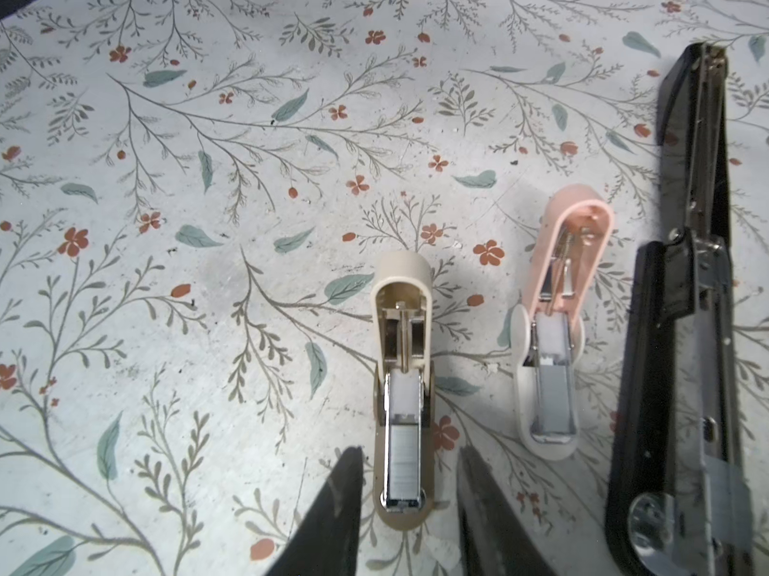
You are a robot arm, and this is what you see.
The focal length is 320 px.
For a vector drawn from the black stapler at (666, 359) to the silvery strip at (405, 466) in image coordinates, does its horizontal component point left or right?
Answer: left
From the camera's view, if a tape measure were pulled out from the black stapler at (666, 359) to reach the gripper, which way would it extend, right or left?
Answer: left
